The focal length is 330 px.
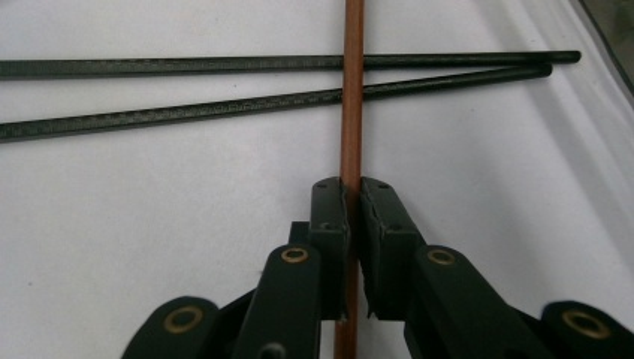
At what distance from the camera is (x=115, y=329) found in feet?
0.347

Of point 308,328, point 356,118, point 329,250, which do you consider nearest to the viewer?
point 308,328

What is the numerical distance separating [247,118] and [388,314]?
0.075m

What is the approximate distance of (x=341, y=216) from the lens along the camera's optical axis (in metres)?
0.076

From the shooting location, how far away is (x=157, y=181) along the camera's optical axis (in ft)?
0.358

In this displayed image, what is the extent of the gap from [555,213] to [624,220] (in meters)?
0.024

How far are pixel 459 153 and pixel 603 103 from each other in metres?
0.055

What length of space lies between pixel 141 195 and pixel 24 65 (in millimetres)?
61

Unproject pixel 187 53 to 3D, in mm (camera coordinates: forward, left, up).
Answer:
(113, 45, 44)

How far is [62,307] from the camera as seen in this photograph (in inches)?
4.19

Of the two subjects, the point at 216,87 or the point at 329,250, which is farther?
the point at 216,87

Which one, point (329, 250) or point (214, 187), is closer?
point (329, 250)

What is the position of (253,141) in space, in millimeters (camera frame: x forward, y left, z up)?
(110, 21, 13)

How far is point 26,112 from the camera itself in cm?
11.1

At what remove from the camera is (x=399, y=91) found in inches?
4.36

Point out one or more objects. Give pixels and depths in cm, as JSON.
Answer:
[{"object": "brown chopstick", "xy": [352, 90], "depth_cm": 10.5}]

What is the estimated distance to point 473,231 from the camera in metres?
0.109

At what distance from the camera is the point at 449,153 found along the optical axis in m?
0.110
